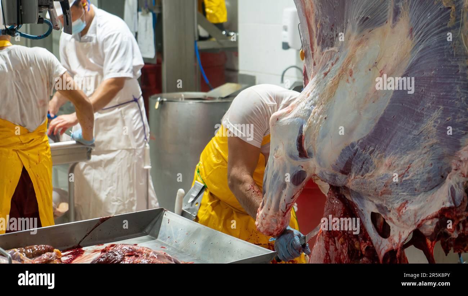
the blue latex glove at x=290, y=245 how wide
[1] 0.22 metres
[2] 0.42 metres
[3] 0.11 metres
3
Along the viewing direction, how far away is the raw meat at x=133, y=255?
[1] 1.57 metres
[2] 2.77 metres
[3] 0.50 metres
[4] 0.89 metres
2
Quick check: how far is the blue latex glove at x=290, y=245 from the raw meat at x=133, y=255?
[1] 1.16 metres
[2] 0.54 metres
2
